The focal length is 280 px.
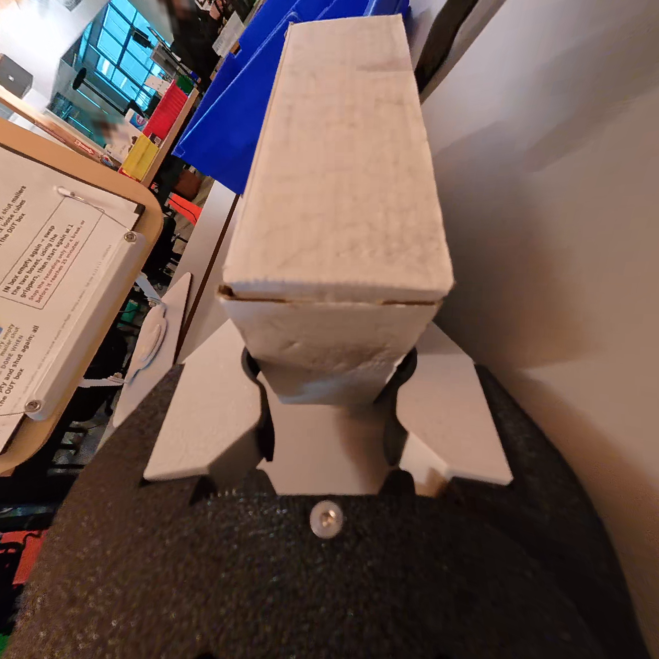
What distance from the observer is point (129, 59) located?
4830 millimetres

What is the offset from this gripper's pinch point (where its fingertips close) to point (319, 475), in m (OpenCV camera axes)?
(-0.006, 0.098, 0.005)

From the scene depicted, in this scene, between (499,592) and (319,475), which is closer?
(499,592)

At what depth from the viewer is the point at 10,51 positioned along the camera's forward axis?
4.349 m

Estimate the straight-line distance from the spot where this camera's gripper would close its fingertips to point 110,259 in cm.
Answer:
28.2

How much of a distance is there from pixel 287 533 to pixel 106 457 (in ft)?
0.155

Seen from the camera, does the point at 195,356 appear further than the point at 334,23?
No

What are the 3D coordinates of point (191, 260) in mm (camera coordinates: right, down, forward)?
(-249, -125, 499)

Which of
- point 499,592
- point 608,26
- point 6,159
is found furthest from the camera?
point 6,159

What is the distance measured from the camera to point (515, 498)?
0.057 m

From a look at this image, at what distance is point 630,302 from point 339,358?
0.110 m

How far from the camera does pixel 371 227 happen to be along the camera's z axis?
6.6cm

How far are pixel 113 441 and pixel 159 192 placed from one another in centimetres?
200.8

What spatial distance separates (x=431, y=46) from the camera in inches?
4.17

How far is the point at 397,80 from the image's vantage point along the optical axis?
0.319ft

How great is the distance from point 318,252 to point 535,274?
116 millimetres

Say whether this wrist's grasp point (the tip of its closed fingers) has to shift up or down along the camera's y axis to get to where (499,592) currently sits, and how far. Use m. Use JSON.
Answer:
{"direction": "down", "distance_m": 0.054}

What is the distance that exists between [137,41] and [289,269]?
7.170 m

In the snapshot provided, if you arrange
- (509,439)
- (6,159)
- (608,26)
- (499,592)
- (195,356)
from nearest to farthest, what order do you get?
(499,592)
(509,439)
(195,356)
(608,26)
(6,159)

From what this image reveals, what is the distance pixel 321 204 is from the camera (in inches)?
2.74

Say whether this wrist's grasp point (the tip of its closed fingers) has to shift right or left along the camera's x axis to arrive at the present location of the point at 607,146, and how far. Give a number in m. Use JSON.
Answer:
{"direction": "right", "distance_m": 0.128}

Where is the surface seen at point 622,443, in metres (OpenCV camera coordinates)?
(0.096, 0.037, 0.090)

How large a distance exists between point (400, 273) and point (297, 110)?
0.070 m

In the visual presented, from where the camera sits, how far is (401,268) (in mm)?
61

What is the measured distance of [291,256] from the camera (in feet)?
0.203

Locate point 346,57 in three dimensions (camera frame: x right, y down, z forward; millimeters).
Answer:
(7, -105, 106)
